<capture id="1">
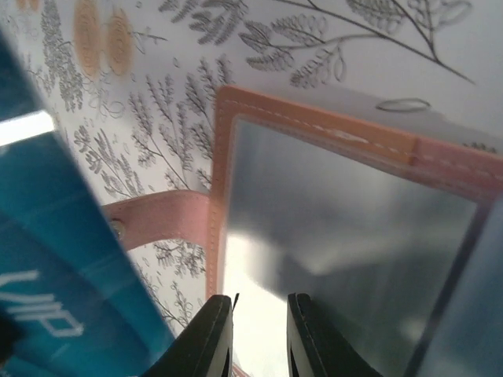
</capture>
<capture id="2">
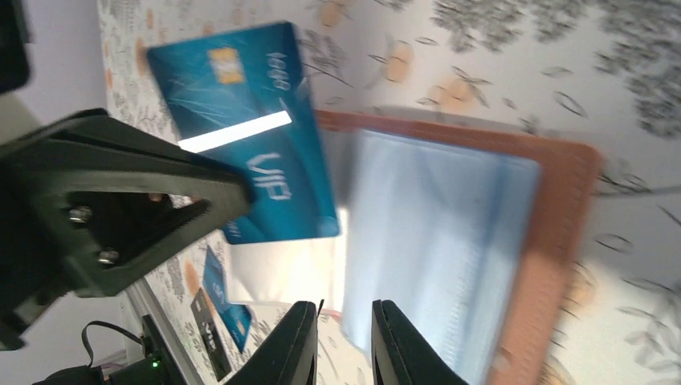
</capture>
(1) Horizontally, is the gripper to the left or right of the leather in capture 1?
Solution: right
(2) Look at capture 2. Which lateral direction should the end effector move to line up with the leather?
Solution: right
